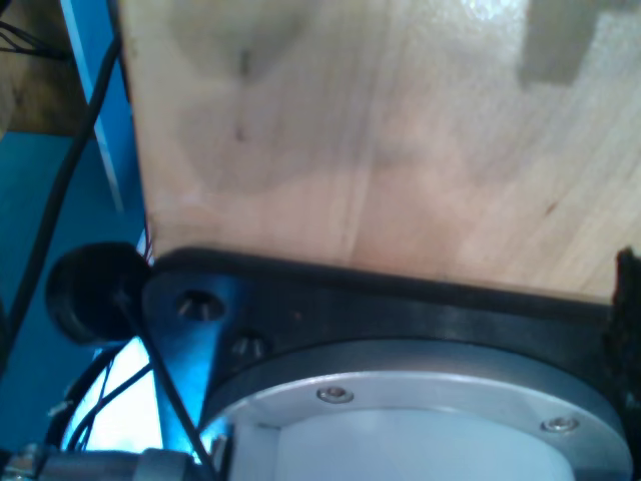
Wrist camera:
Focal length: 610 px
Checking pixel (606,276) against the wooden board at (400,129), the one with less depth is the wooden board at (400,129).
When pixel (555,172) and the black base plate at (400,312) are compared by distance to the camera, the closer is pixel (555,172).
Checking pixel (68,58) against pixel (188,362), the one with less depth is pixel (188,362).
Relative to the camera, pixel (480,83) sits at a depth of 0.085m.
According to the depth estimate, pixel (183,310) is 0.121m from the camera.
